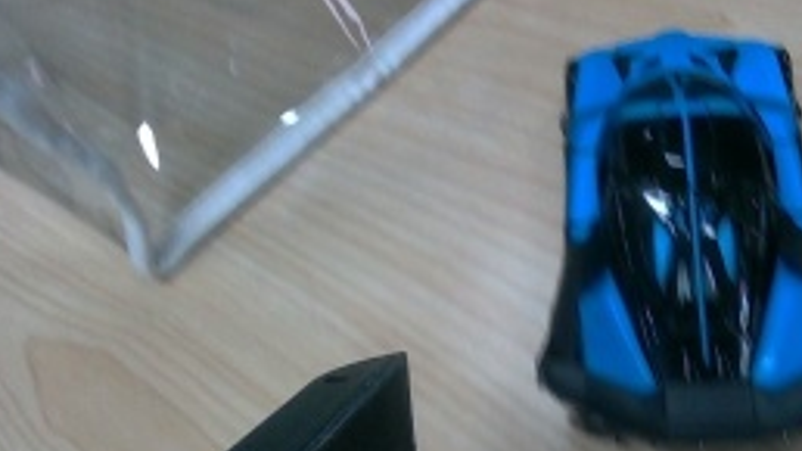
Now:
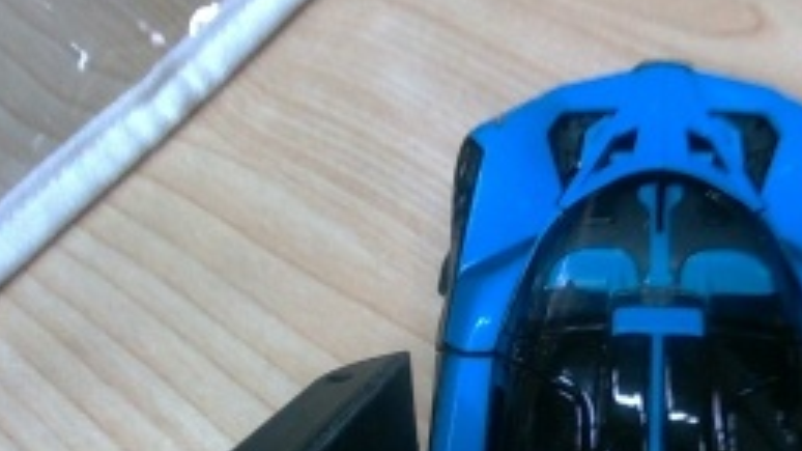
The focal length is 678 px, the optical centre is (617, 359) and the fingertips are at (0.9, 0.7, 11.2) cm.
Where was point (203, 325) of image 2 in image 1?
[404, 188]
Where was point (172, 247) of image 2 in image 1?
[378, 153]
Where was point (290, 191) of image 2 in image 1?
[448, 121]
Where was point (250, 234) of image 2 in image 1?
[426, 143]
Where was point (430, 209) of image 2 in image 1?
[534, 123]
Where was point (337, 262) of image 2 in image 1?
[481, 153]
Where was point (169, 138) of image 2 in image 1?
[369, 100]
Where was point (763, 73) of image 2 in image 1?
[728, 35]
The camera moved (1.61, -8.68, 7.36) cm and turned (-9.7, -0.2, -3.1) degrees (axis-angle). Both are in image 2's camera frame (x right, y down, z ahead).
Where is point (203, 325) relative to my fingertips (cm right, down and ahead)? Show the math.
Match in image 1: (404, 188)
Lens distortion: small
Without the rotation = (404, 188) rotated by (9.7, 0.2, 3.1) degrees = (407, 47)
Shift in y = 47 - 325 = -278 px
Pixels from centre = 47 - 359 = -312 px
Depth = (focal length * move down - pixels from centre * move ahead) / shift = (678 * (-8.68) - (-312) * 7.36) / (-278) = (-5885.04 - (-2296.32)) / (-278) = -3588.72 / (-278) = 12.9 cm
Right of the camera = (x - centre x) * depth / focal length = (203 - 617) * 12.9 / 678 = -7.9 cm
Down from the camera = (y - centre y) * depth / focal length = (325 - 359) * 12.9 / 678 = -0.6 cm
Offset = (right, down, depth) - fingertips = (-7.9, -0.6, 12.9) - (0.9, 0.7, 11.2) = (-8.8, -1.3, 1.7) cm
Would closing now pinch that exact spot? no
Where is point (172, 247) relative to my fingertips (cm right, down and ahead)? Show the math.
Match in image 1: (378, 153)
Lens distortion: small
Without the rotation = (378, 153) rotated by (9.7, 0.2, 3.1) degrees = (379, 6)
Shift in y = 6 - 247 = -241 px
Pixels from centre = 6 - 359 = -353 px
Depth = (focal length * move down - pixels from centre * move ahead) / shift = (678 * (-8.68) - (-353) * 7.36) / (-241) = (-5885.04 - (-2598.08)) / (-241) = -3286.96 / (-241) = 13.6 cm
Right of the camera = (x - centre x) * depth / focal length = (172 - 617) * 13.6 / 678 = -8.9 cm
Down from the camera = (y - centre y) * depth / focal length = (247 - 359) * 13.6 / 678 = -2.2 cm
Offset = (right, down, depth) - fingertips = (-8.9, -2.2, 13.6) - (0.9, 0.7, 11.2) = (-9.8, -2.9, 2.4) cm
Would closing now pinch that exact spot? no
